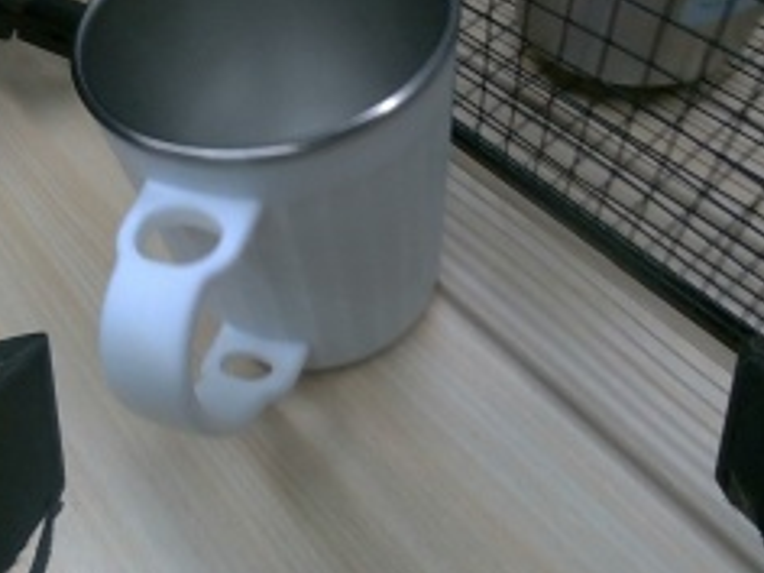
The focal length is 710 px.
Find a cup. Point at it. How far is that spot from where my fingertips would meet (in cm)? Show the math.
Where the fingertips would meet: at (381, 351), depth ~ 11.2 cm
Cup: at (267, 40), depth ~ 19.3 cm
Ahead = object depth - fingertip depth = 19.3 - 11.2 = 8.1 cm
Right of the fingertips ~ -2.5 cm
Down from the fingertips ~ -8.0 cm
Straight-line distance = sqrt(ahead**2 + right**2 + down**2) = sqrt(8.1**2 + (-2.5)**2 + (-8.0)**2) = 11.7 cm
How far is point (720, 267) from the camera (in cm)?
21.8
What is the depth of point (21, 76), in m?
0.318
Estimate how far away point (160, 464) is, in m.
0.210
